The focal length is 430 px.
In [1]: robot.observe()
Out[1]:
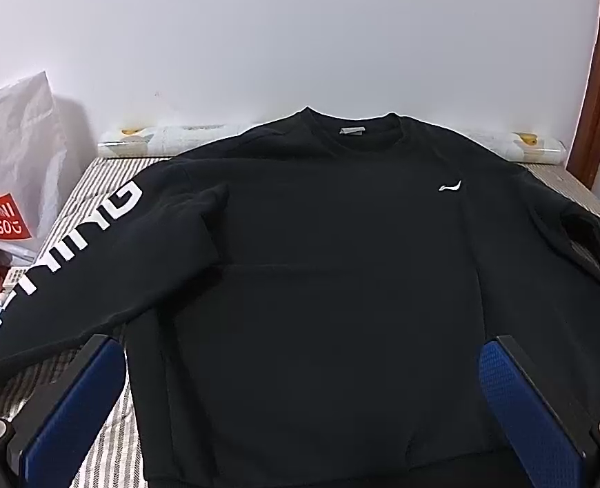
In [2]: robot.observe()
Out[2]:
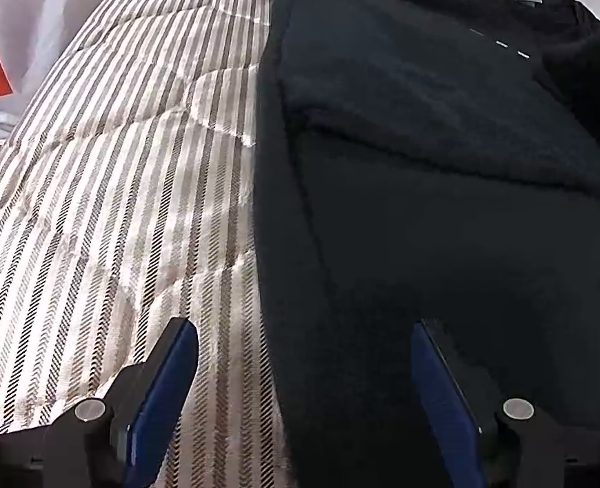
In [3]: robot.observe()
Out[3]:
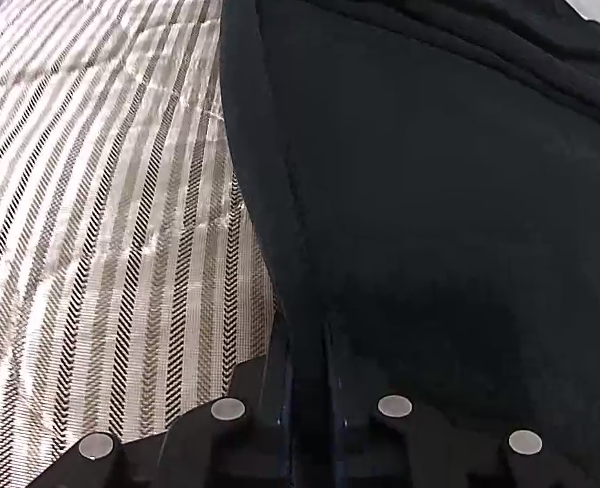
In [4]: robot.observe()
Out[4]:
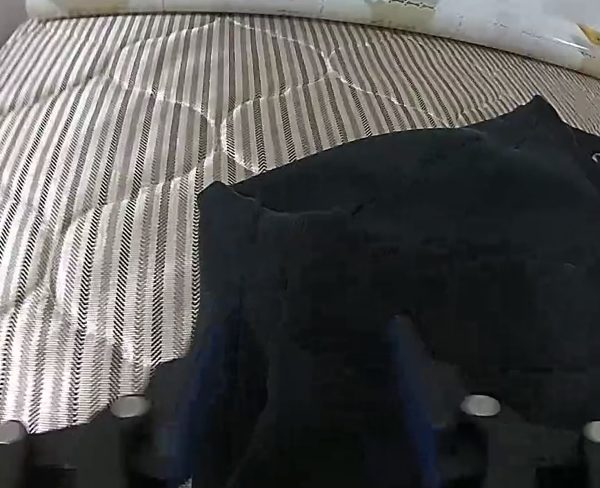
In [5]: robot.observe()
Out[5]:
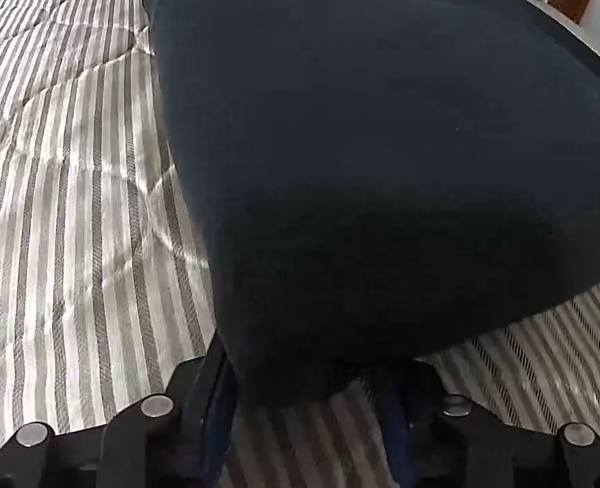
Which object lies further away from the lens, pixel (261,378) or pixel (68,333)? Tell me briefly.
Probably pixel (68,333).
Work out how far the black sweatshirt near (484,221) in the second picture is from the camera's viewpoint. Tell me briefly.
Somewhere near 20.2 centimetres.
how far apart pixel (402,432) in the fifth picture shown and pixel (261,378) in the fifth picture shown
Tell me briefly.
Looks like 3.5 centimetres.
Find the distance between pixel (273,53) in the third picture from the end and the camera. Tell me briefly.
Approximately 19.9 centimetres.
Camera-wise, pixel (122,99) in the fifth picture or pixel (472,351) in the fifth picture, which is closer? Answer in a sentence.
That's pixel (472,351) in the fifth picture.
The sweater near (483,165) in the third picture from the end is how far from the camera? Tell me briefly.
Around 19.7 centimetres.
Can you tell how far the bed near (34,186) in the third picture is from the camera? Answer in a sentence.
I'd estimate 12.6 centimetres.
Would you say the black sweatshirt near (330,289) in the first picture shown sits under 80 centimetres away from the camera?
Yes
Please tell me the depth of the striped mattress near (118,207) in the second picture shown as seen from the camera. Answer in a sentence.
It's 17.5 centimetres away.
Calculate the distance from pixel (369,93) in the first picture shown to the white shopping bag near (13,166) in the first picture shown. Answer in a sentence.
The distance is about 61.0 centimetres.
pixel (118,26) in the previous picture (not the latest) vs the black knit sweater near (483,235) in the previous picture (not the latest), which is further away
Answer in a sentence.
Pixel (118,26) in the previous picture (not the latest), it's more distant.
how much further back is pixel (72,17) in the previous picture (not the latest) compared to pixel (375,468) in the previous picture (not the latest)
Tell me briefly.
Around 14.8 centimetres deeper.
